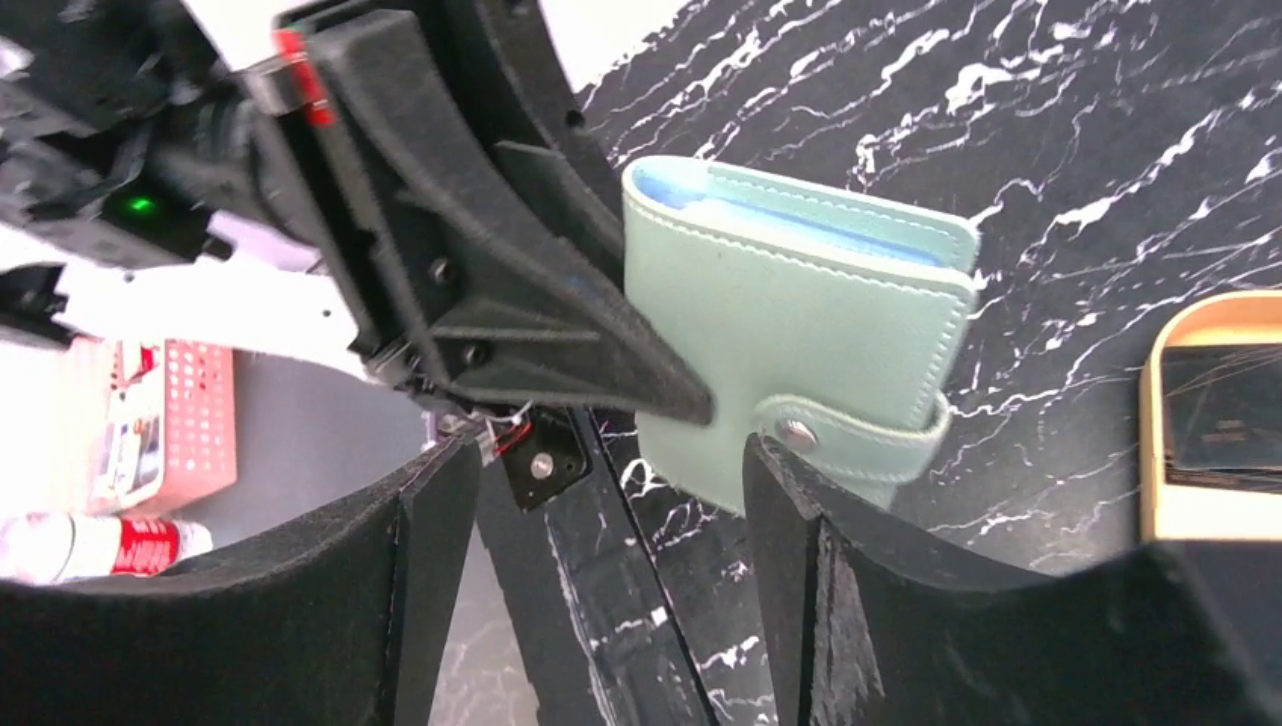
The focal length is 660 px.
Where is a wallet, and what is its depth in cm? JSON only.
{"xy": [798, 280], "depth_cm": 13.0}
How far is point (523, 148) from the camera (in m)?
0.170
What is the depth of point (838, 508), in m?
0.094
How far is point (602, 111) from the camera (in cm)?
61.0
